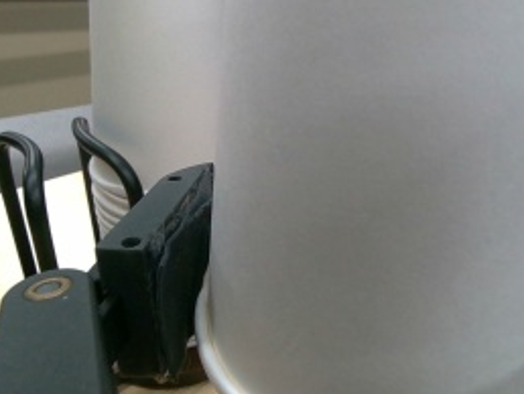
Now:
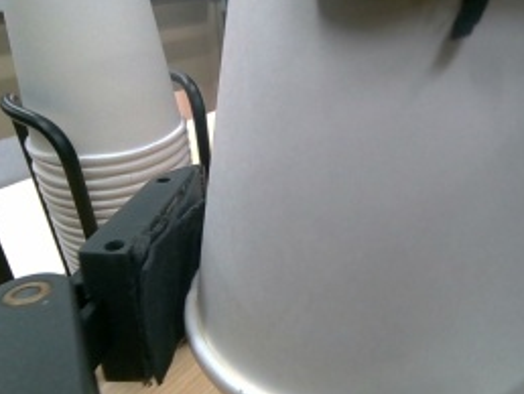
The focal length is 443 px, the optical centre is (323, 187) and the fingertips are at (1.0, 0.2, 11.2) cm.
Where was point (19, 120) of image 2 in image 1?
[86, 148]
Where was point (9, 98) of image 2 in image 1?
[80, 122]
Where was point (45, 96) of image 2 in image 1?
[118, 129]
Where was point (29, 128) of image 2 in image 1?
[95, 157]
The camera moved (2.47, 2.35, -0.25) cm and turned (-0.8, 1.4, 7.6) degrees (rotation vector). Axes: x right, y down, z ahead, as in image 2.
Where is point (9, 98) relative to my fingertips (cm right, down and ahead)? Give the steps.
Same point in image 1: (80, 122)
Lens distortion: small
Corrected for the turn = (80, 122) rotated by (0.8, -1.4, -7.6) degrees = (58, 149)
Parallax in y = 149 - 98 = 51 px
Pixels from centre = 149 - 187 = -38 px
Depth = (focal length * move down - pixels from centre * move ahead) / parallax = (443 * 2.35 - (-38) * (-0.25)) / 51 = (1041.05 - 9.5) / 51 = 1031.55 / 51 = 20.2 cm
Right of the camera: about -14.5 cm
Down from the camera: about -4.1 cm
Offset = (right, down, depth) - fingertips = (-14.5, -4.1, 20.2) - (1.0, 0.2, 11.2) = (-15.5, -4.3, 9.0) cm
Between the fingers? no
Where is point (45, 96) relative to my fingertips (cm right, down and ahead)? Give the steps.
Same point in image 1: (118, 129)
Lens distortion: small
Corrected for the turn = (118, 129) rotated by (0.8, -1.4, -7.6) degrees = (98, 151)
Parallax in y = 151 - 96 = 55 px
Pixels from centre = 151 - 187 = -36 px
Depth = (focal length * move down - pixels from centre * move ahead) / parallax = (443 * 2.35 - (-36) * (-0.25)) / 55 = (1041.05 - 9) / 55 = 1032.05 / 55 = 18.8 cm
Right of the camera = (x - centre x) * depth / focal length = (45 - 323) * 18.8 / 443 = -11.8 cm
Down from the camera = (y - centre y) * depth / focal length = (96 - 187) * 18.8 / 443 = -3.9 cm
Offset = (right, down, depth) - fingertips = (-11.8, -3.9, 18.8) - (1.0, 0.2, 11.2) = (-12.8, -4.1, 7.6) cm
Between the fingers? no
